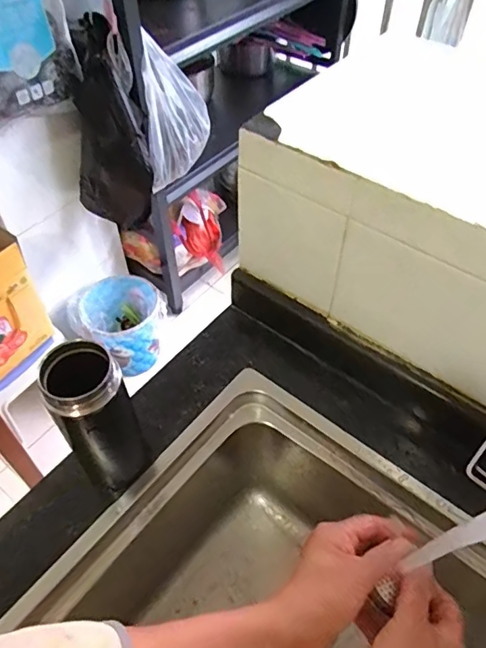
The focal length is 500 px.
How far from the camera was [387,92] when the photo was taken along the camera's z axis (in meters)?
0.650

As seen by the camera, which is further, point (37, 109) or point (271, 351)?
point (37, 109)

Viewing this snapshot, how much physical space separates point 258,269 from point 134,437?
9.96 inches

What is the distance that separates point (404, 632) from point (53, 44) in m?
1.148

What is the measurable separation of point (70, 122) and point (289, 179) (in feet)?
2.801

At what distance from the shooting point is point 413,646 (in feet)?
1.077

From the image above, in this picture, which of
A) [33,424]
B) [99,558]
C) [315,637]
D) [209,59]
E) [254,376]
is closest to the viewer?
[315,637]

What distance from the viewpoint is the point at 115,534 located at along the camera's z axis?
508 millimetres

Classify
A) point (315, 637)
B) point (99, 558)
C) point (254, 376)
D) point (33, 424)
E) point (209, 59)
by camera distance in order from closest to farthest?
1. point (315, 637)
2. point (99, 558)
3. point (254, 376)
4. point (33, 424)
5. point (209, 59)

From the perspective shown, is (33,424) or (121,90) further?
(33,424)

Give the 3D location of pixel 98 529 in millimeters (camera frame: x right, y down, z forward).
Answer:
(-145, 205, 500)

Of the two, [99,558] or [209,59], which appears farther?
[209,59]

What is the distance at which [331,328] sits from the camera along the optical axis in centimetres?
60.1

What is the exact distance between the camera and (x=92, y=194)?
1.233m

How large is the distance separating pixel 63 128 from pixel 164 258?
1.516 ft

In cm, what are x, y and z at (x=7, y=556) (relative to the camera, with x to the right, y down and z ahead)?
(-23.3, 23.0, 49.5)

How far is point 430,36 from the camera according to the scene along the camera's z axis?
5.225ft

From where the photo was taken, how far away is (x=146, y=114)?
1125mm

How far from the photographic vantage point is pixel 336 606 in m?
0.335

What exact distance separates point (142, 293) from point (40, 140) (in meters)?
0.508

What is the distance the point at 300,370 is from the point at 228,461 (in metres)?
0.143

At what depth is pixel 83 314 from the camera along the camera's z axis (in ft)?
4.473

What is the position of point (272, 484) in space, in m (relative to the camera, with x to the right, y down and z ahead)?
(0.041, 0.226, 0.705)
